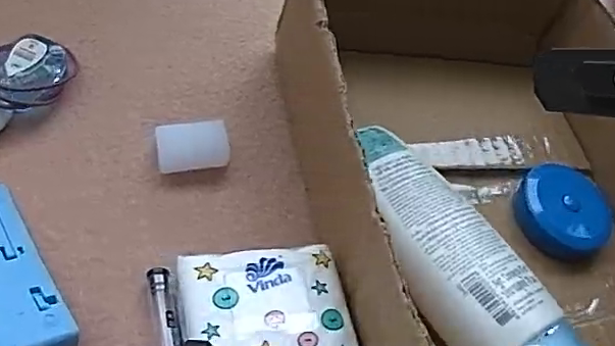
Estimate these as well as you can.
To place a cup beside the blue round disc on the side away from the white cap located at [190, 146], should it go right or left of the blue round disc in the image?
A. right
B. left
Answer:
A. right
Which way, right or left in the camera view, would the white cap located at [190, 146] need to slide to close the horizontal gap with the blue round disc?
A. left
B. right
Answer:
B. right
